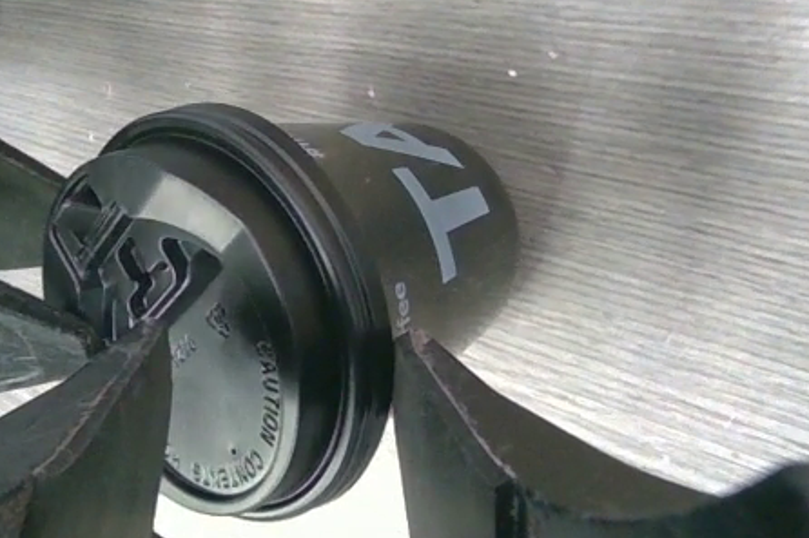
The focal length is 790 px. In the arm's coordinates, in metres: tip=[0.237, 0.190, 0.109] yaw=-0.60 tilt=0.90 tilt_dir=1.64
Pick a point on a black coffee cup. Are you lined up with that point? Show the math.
Black coffee cup: pixel (302, 238)
Where the gripper would land if it went straight down: (279, 342)
Error right in the image ≈ 0.006 m
Error up in the image ≈ 0.021 m
Image right, in the arm's axes = (cos(yaw), sin(yaw)) = (cos(-0.60), sin(-0.60)) = (0.825, -0.565)
Image up, in the arm's axes = (-sin(yaw), cos(yaw)) = (0.565, 0.825)
Move = error right × image right + error up × image up = 0.006 × (0.825, -0.565) + 0.021 × (0.565, 0.825) = (0.017, 0.014) m
Target = tip + move = (0.237, 0.190) + (0.017, 0.014) = (0.254, 0.204) m
Length of the move = √(0.017² + 0.014²) = 0.022 m
Lined up (within 0.02 m)? 0.022 ≥ 0.02, so no
